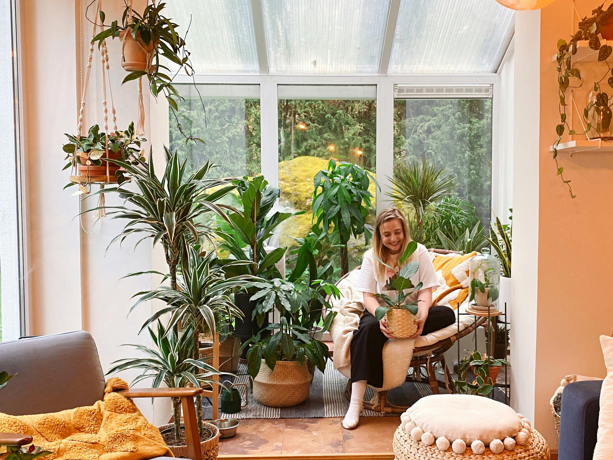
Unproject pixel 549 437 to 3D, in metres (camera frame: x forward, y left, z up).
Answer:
(2.90, -1.21, -1.03)

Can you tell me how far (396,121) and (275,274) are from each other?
205cm

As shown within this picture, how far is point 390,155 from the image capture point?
17.3 feet

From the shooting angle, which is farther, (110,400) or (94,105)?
(94,105)

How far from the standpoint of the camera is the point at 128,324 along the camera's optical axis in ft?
10.3

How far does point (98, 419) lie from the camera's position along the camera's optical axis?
2.14m

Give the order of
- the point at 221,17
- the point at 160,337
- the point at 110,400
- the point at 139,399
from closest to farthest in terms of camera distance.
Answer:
the point at 110,400 < the point at 160,337 < the point at 139,399 < the point at 221,17

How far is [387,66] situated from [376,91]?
0.25 meters

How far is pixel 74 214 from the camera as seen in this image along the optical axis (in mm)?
3024

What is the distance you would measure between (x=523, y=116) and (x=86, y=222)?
2288 mm

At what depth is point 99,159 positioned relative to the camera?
2.55 metres

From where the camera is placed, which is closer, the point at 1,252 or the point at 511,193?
the point at 1,252

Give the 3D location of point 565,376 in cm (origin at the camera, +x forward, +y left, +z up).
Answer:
(286, -128, -72)

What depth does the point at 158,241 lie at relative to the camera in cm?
311

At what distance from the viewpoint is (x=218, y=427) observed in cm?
329

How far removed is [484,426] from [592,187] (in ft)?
4.30

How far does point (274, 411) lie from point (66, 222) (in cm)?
167

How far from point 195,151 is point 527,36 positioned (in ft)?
10.1

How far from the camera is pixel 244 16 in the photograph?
4678 millimetres

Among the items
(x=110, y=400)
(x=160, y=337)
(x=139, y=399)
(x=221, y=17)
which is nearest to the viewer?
(x=110, y=400)

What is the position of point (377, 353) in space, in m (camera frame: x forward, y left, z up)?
(3.52, -0.42, -0.74)

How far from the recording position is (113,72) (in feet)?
10.2

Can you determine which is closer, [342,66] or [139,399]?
[139,399]
